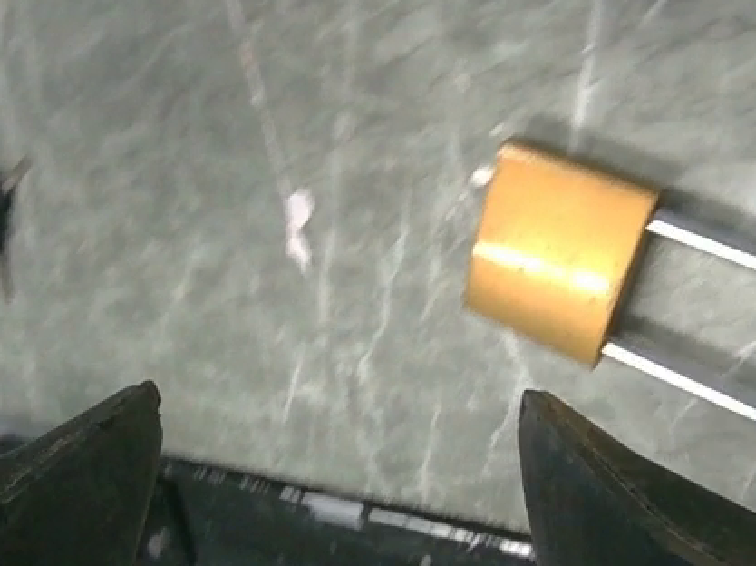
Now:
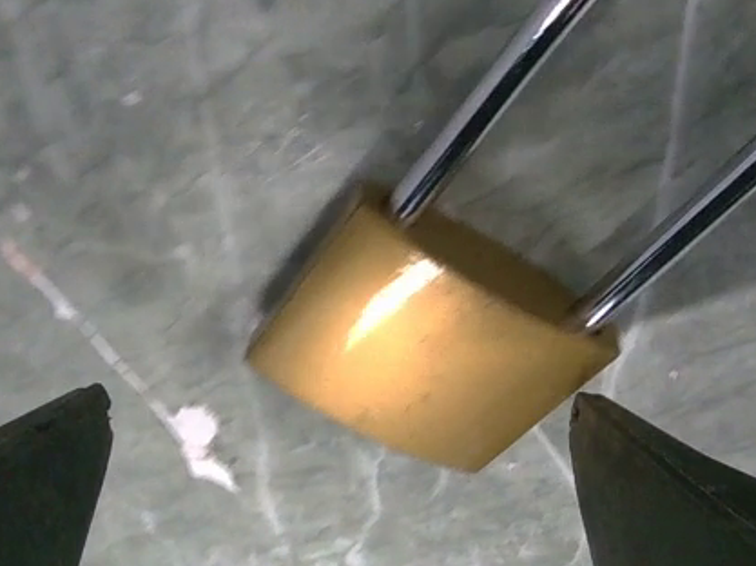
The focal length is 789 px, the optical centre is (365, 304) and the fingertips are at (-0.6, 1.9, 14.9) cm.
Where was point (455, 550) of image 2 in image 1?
[427, 384]
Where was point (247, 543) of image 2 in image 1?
[303, 327]
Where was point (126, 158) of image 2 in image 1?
[314, 2]
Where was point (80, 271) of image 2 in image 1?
[273, 72]
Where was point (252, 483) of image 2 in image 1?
[318, 270]
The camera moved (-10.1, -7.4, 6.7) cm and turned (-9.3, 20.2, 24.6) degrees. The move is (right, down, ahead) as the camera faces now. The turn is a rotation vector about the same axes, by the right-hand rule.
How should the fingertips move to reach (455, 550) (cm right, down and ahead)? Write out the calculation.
Same point in image 1: (427, 384)
Lens distortion: small
Corrected for the turn = (427, 384) rotated by (9.3, -20.2, -24.6) degrees = (153, 285)
Shift in x = 153 - 455 = -302 px
Pixels from centre = 153 - 365 = -212 px
Depth = (focal length × move right - pixels from centre × move ahead) / shift = (789 × (-10.1) - (-212) × 6.7) / (-302) = (-7968.9 - (-1420.4)) / (-302) = -6548.5 / (-302) = 21.7 cm
Right of the camera = (x - centre x) × depth / focal length = (455 - 365) × 21.7 / 789 = 2.5 cm
Down from the camera = (y - centre y) × depth / focal length = (550 - 304) × 21.7 / 789 = 6.8 cm
From the fingertips = (right, down, depth) - fingertips = (2.5, 6.8, 21.7) - (-0.6, 1.9, 14.9) = (3.1, 4.9, 6.8) cm
Between the fingers? no
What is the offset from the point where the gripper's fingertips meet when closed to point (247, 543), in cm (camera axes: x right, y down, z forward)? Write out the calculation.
Same point in image 1: (303, 327)
Lens distortion: small
Corrected for the turn = (303, 327) rotated by (9.3, -20.2, -24.6) degrees = (-2, 287)
Shift in y = 287 - 543 = -256 px
Pixels from centre = 287 - 304 = -17 px
Depth = (focal length × move down - pixels from centre × move ahead) / shift = (789 × (-7.4) - (-17) × 6.7) / (-256) = (-5838.6 - (-113.9)) / (-256) = -5724.7 / (-256) = 22.4 cm
Right of the camera = (x - centre x) × depth / focal length = (247 - 365) × 22.4 / 789 = -3.4 cm
Down from the camera = (y - centre y) × depth / focal length = (543 - 304) × 22.4 / 789 = 6.8 cm
From the fingertips = (right, down, depth) - fingertips = (-3.4, 6.8, 22.4) - (-0.6, 1.9, 14.9) = (-2.8, 4.9, 7.5) cm
Between the fingers? no
